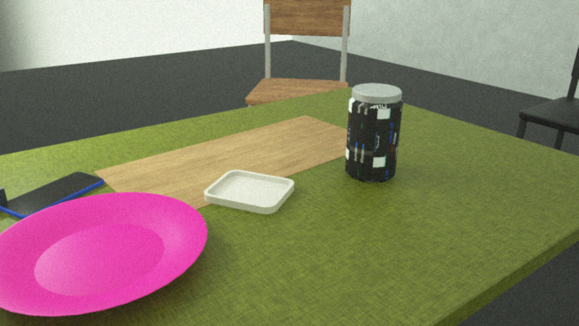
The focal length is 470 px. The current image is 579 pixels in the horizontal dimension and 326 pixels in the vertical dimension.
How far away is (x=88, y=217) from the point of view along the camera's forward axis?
644 millimetres

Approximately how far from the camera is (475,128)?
3.382ft

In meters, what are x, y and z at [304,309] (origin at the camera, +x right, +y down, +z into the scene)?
(0.016, 0.156, 0.496)

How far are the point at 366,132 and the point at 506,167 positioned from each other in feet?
0.959

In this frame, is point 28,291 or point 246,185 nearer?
point 28,291

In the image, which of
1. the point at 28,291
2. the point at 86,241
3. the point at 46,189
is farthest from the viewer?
the point at 46,189

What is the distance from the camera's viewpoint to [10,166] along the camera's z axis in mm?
824

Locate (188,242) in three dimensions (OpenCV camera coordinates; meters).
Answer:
(-0.126, 0.099, 0.581)

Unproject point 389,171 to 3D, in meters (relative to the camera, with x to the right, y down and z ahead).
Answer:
(0.166, 0.013, 0.770)

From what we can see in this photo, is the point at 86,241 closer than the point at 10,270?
No

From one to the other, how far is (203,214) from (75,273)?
0.191 m

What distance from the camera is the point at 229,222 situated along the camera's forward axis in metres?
0.658

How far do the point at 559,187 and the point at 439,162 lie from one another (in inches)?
7.73

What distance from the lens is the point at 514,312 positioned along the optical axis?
147.7cm

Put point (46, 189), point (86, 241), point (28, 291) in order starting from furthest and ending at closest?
point (46, 189) → point (86, 241) → point (28, 291)

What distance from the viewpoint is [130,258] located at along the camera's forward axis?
0.568 metres

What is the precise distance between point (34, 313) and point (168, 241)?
0.591ft

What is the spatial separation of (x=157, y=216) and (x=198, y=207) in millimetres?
67

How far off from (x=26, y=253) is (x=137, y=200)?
155 millimetres

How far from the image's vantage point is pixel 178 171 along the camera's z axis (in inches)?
31.81

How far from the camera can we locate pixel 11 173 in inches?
31.49

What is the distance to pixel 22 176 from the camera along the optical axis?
78.8 cm
